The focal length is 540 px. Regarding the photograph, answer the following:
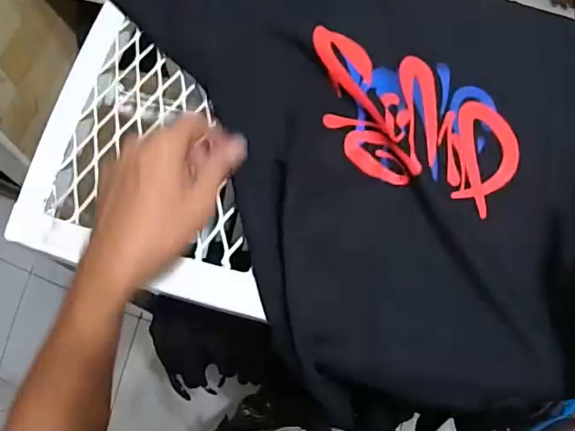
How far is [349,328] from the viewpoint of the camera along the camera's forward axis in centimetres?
42.7

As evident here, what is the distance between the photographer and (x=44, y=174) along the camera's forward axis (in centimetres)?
48.1

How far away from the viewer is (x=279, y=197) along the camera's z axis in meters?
0.446

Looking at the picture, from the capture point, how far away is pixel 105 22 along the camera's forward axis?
531mm

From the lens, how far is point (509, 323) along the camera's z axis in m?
0.422

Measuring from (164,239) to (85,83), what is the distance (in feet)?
0.785

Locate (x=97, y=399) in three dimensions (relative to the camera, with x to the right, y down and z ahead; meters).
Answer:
(-0.145, 0.142, 0.373)

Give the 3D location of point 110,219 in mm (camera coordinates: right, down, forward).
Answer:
(-123, 5, 358)

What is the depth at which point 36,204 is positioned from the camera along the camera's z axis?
18.47 inches

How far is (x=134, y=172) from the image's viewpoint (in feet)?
1.186

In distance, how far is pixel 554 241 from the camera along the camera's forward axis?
44.7cm

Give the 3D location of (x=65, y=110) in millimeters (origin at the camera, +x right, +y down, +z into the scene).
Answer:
(-225, -99, 499)

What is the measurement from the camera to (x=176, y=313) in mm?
681

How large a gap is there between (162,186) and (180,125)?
0.050 meters

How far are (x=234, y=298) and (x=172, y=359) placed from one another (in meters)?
0.372
